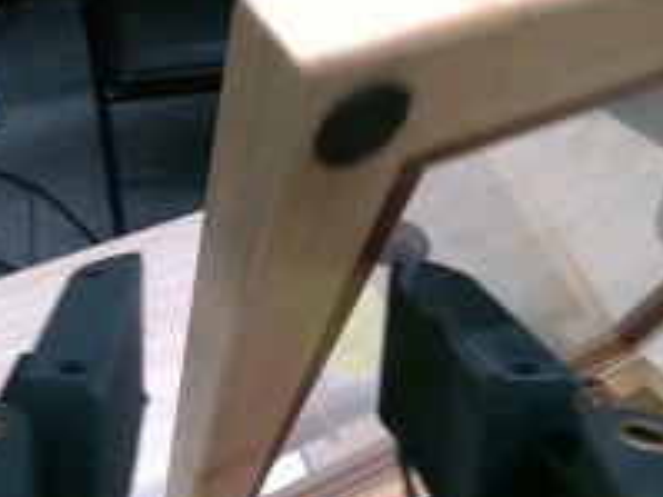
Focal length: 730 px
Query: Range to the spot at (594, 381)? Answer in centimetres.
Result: The depth of the spot at (594, 381) is 33.0 centimetres.
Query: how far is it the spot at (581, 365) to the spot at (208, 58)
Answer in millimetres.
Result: The spot at (208, 58) lies at a distance from the spot at (581, 365) of about 905 millimetres.
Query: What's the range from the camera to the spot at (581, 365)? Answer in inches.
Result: The z-distance from the camera to the spot at (581, 365) is 13.1 inches.
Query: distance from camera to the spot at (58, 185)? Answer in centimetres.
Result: Relative to the camera, the spot at (58, 185) sits at a depth of 150.7 centimetres.
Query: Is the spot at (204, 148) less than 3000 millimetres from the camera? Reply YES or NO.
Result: YES
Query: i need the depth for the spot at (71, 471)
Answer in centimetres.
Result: Measured from the camera, the spot at (71, 471) is 7.3 centimetres away.
